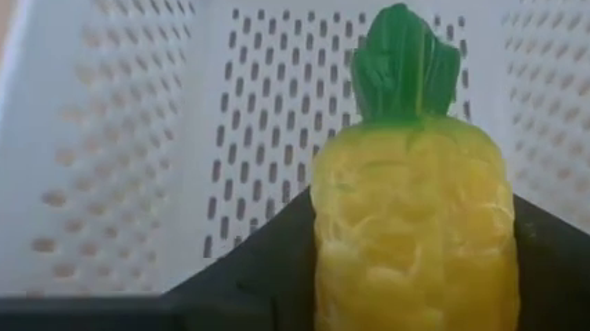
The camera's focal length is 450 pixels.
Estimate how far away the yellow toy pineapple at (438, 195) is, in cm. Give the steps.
Real size ≈ 3.9 cm
Edge pixels: (313, 199), (511, 194)
Size in the image = sqrt((511 - 313)^2 + (199 - 194)^2) = 198 px
Depth = focal length * real size / size in the image = 450 * 3.9 / 198 = 8.9 cm
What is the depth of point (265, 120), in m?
0.184
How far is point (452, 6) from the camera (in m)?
0.201
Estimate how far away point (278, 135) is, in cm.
18.2
